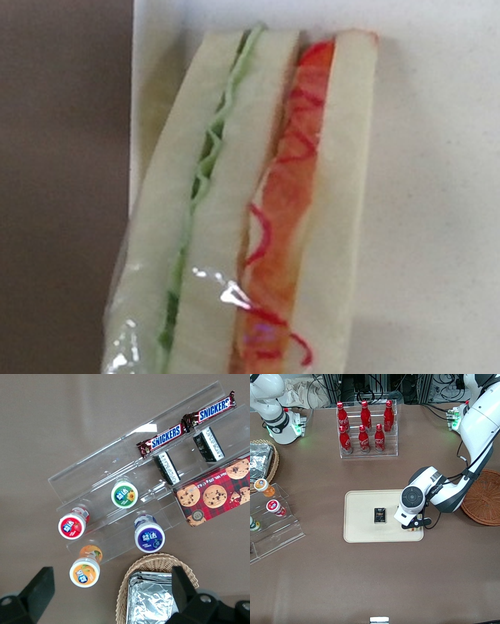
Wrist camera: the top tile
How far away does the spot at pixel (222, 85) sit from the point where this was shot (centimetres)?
15 cm
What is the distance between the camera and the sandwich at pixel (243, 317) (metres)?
0.12 m
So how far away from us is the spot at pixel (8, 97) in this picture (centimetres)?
19 cm
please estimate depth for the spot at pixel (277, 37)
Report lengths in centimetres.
16 cm
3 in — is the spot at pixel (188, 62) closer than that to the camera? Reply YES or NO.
NO
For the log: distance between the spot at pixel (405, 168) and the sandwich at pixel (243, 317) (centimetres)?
8 cm
